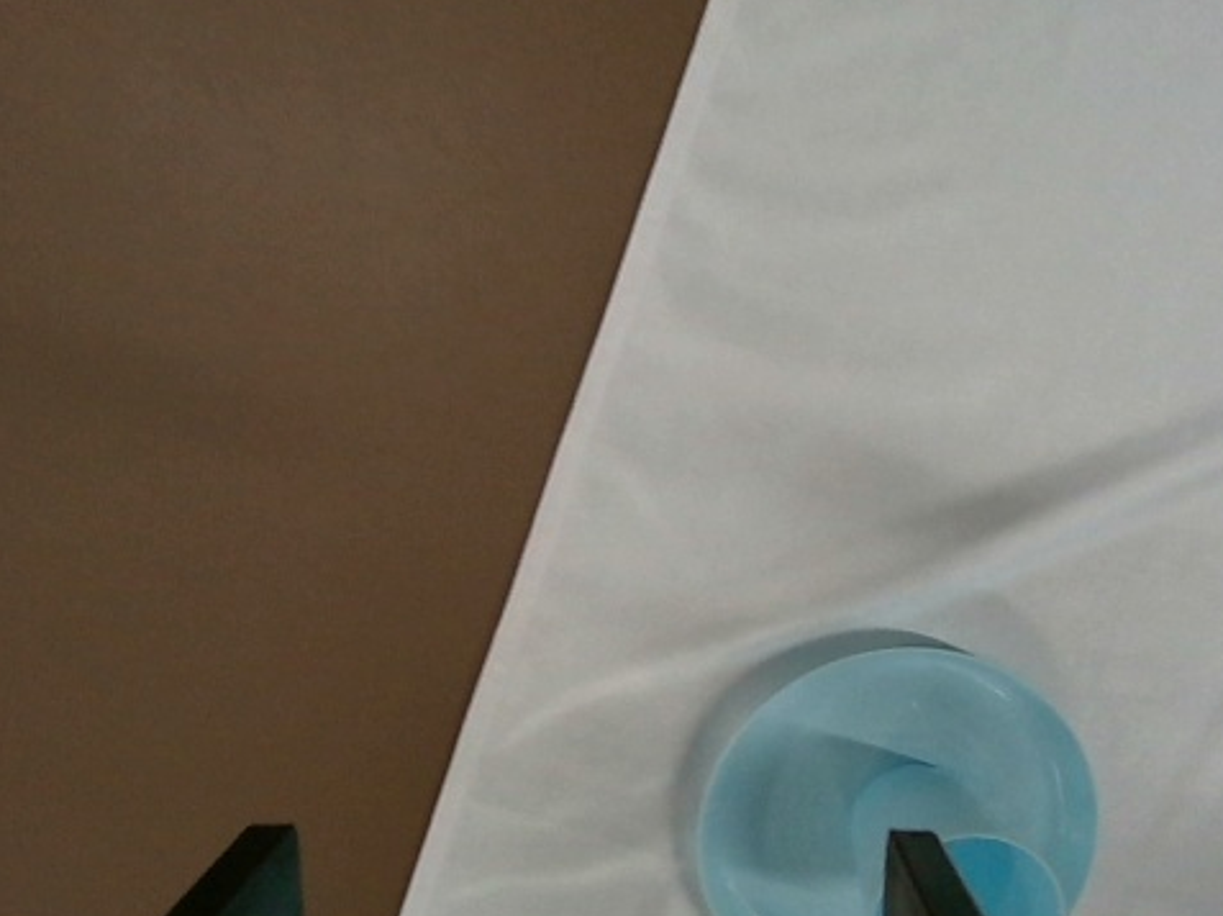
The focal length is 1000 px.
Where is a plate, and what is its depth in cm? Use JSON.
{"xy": [801, 819], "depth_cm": 46.5}
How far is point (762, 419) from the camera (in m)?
0.432
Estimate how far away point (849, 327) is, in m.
0.425
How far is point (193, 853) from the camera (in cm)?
46.6
